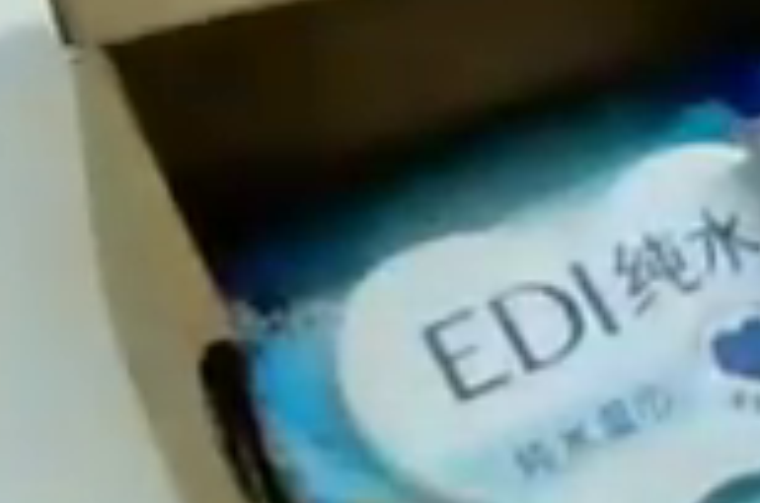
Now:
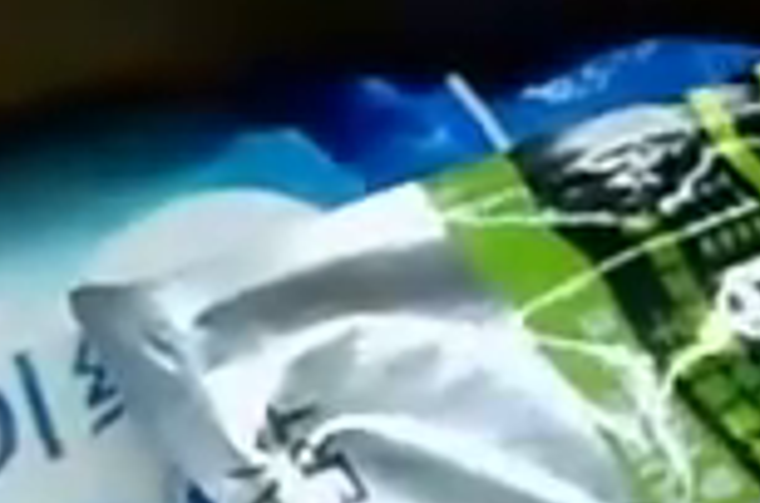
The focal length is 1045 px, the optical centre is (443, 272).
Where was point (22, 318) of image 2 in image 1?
[568, 240]
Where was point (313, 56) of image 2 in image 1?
[721, 47]
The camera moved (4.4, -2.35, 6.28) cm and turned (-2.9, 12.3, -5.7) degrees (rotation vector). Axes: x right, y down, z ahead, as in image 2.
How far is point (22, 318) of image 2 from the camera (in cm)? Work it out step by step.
In image 1: (568, 240)
Lens distortion: too large to triangulate
Depth by eye ≈ 14.8 cm
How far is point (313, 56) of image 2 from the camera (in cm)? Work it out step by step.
In image 1: (721, 47)
Lens distortion: too large to triangulate
Depth by eye ≈ 18.4 cm
